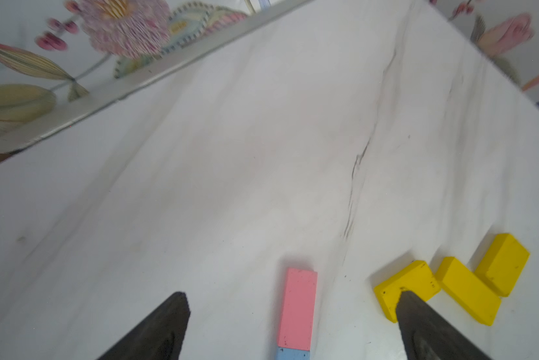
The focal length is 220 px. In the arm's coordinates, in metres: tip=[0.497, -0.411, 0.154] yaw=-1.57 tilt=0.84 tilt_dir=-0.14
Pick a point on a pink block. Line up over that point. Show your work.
Pink block: at (297, 309)
Going straight down, the gripper lands at: (274, 285)
Gap right in the picture: about 0.019 m
Gap up in the picture: about -0.017 m
Picture right, in the arm's axes = (cos(yaw), sin(yaw)) = (cos(-1.57), sin(-1.57)) = (0.001, -1.000)
Picture up, in the arm's axes = (-sin(yaw), cos(yaw)) = (1.000, 0.001)
Move = gap right * picture right + gap up * picture up = 0.019 * (0.001, -1.000) + (-0.017) * (1.000, 0.001) = (-0.017, -0.019) m
Goal = tip + move = (0.497, -0.411) + (-0.017, -0.019) = (0.480, -0.430) m
Distance to move = sqrt((-0.017)^2 + (-0.019)^2) = 0.025 m
Lined up before the move (within 0.02 m)? 0.025 >= 0.02, so no
